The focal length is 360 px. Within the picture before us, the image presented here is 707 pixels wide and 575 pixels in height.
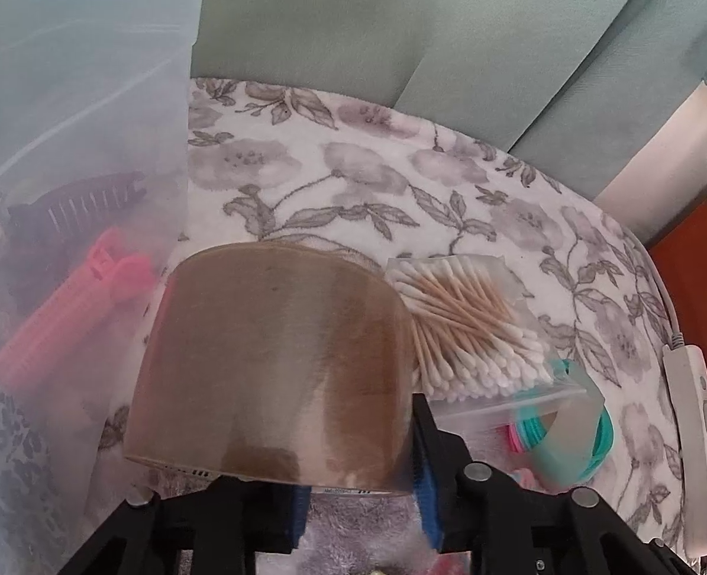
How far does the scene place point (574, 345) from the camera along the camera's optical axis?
0.202 meters

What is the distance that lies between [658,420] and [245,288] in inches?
11.54

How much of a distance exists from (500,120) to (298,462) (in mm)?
288

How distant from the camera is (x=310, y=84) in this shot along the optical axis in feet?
0.850

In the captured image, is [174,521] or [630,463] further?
[630,463]

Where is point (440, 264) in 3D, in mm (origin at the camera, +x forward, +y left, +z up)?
(170, -41, 11)

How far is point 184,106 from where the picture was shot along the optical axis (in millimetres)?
124

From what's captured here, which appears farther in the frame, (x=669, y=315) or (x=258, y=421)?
(x=669, y=315)

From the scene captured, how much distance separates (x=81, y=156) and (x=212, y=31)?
0.700ft

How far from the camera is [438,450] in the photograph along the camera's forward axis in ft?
0.283

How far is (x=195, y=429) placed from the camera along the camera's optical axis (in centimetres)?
6.6

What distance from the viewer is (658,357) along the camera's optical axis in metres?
0.225

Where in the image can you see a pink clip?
(81,308)

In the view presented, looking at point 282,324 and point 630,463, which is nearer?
point 282,324

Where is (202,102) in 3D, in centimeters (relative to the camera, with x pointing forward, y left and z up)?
(24.7, 12.1, 15.0)

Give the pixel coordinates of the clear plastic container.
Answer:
[34, 201]

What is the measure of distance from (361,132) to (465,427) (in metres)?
0.218

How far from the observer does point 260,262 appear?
8.5 cm

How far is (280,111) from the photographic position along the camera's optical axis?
25.9 cm
